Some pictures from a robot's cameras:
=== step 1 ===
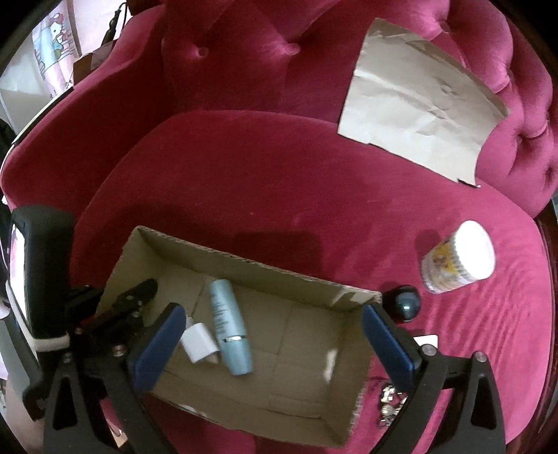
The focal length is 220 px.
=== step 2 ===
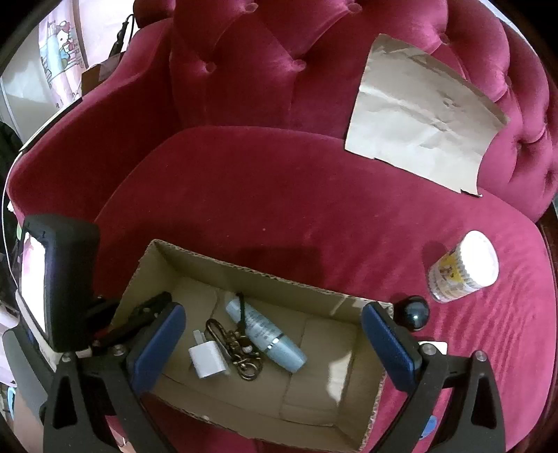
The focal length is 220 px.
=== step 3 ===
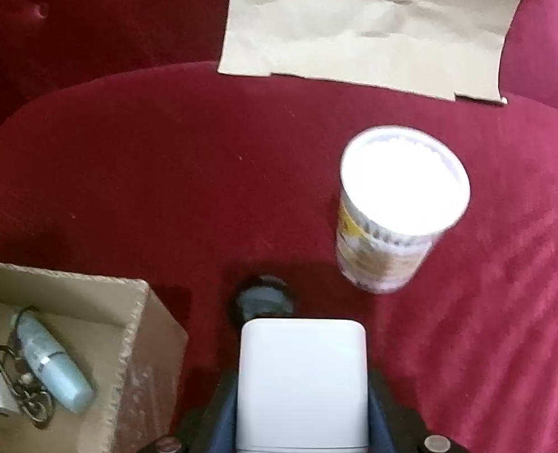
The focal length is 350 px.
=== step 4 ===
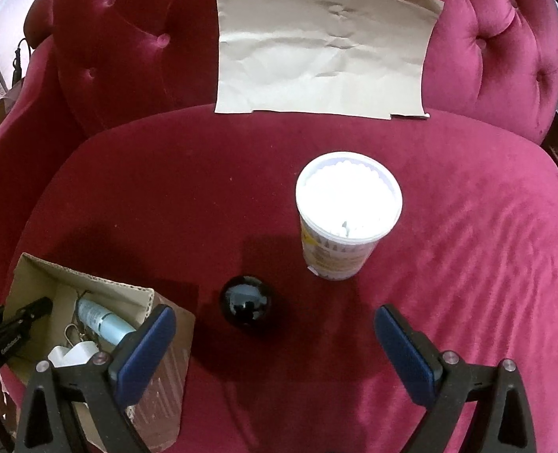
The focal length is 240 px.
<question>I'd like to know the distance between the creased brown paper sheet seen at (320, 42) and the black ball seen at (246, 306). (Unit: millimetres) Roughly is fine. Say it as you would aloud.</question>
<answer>Three hundred thirty-nine millimetres.</answer>
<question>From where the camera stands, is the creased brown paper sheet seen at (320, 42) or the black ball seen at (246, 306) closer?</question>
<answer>The black ball.</answer>
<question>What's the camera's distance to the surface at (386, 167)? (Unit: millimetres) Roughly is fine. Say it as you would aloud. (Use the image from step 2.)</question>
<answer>Three hundred nine millimetres.</answer>
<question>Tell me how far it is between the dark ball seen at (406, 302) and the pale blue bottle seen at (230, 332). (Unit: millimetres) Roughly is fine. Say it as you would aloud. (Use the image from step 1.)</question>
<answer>One hundred fifty-seven millimetres.</answer>
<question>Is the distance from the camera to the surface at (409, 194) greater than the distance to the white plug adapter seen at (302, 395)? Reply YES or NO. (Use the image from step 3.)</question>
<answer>YES.</answer>
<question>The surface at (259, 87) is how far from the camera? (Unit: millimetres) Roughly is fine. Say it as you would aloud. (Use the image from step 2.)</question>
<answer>Three hundred thirty-four millimetres.</answer>
